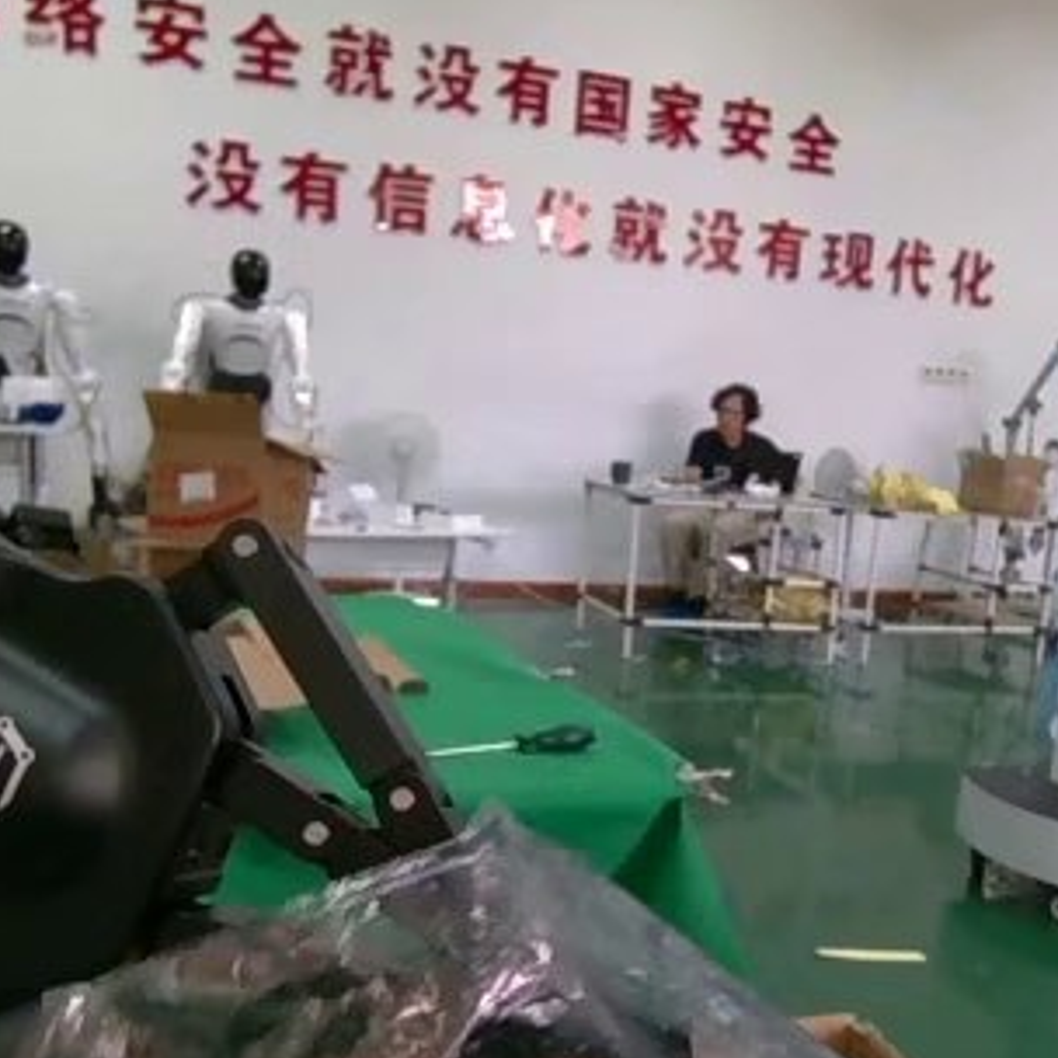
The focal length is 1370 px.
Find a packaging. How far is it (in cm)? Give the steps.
Pixel: (210, 464)
Endpoints: (149, 481), (316, 485)
Span in pixels = sqrt((316 - 149)^2 + (485 - 481)^2) = 167 px
True span: about 41.0 cm
Distance = focal length * true span / span in pixels = 1370 * 41.0 / 167 = 336.3 cm
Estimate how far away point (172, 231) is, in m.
5.39
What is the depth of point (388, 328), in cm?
578.2
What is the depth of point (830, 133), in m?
6.24
